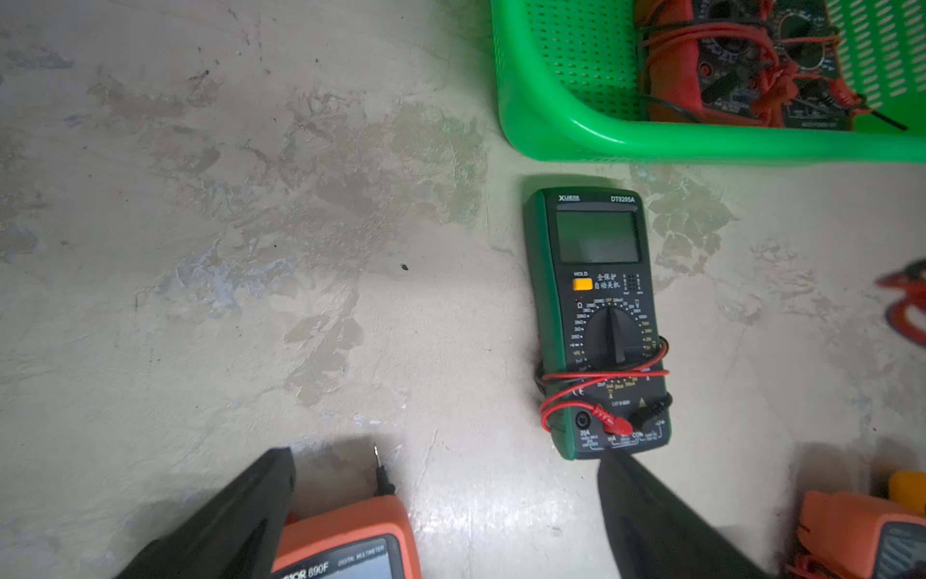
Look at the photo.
the spare green meter @ column 601, row 320 left-right offset - Right: 99 mm
gripper advance to level with the spare green meter @ column 601, row 320 - 118 mm
